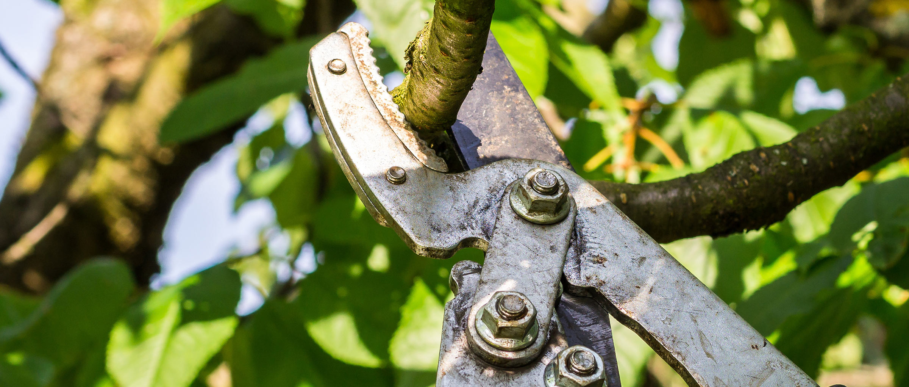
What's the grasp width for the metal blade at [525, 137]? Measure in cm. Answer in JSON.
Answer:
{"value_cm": 2.4}
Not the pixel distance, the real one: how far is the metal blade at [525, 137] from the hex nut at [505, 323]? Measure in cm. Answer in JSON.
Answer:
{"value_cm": 5.7}
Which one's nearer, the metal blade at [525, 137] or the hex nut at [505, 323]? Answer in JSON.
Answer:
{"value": "hex nut"}
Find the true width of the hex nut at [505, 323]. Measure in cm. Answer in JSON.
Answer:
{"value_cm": 1.3}
